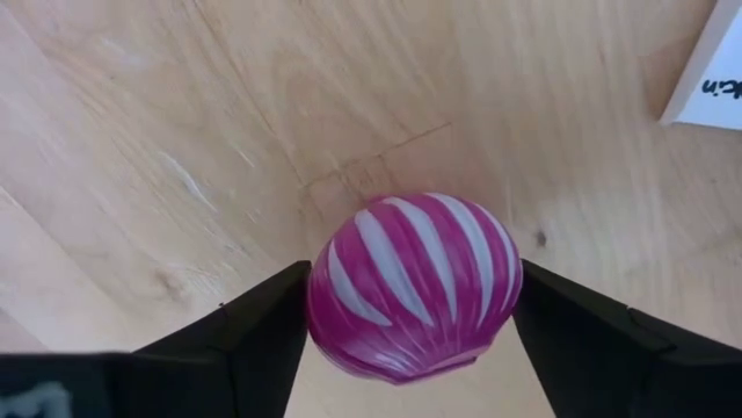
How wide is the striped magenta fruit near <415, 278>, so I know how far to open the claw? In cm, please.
4.9 centimeters

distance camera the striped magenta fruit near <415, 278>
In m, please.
0.076 meters

